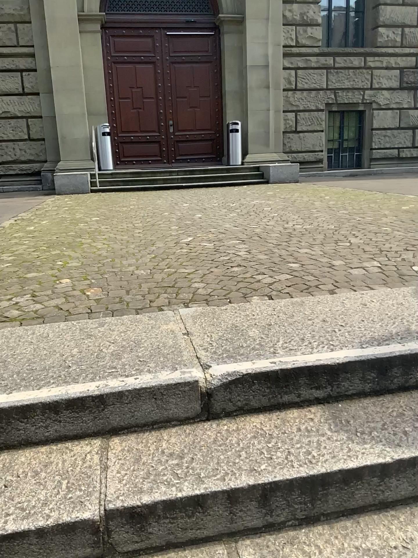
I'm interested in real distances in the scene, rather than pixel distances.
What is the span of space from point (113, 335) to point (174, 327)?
0.83ft

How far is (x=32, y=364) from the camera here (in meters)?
1.67

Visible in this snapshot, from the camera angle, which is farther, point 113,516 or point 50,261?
point 50,261

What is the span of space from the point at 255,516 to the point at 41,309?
1487 millimetres

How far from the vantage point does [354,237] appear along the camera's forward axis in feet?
12.0

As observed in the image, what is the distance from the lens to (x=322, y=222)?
4.39 m

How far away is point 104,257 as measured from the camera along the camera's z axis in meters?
3.38

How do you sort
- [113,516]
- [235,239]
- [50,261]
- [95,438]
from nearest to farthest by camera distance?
[113,516] → [95,438] → [50,261] → [235,239]

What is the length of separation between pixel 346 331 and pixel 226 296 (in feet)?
2.27

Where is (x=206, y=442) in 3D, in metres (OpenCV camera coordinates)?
(0.00, 0.51, 1.40)

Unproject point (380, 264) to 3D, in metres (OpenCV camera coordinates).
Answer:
(1.06, -0.06, 2.84)

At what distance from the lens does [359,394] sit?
1.57 meters

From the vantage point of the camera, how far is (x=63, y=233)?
4.49 metres

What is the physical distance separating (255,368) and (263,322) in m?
0.47

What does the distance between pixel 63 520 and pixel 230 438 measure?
52cm

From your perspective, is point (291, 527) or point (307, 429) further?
point (307, 429)

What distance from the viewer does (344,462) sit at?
1283 mm

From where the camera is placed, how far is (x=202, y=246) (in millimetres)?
3625

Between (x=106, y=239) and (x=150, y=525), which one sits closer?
(x=150, y=525)

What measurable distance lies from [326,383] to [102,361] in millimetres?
785

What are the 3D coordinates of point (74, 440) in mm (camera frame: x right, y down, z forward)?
(-415, 518, 1435)

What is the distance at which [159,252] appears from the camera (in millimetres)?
3453

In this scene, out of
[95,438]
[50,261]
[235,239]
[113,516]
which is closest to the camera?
[113,516]
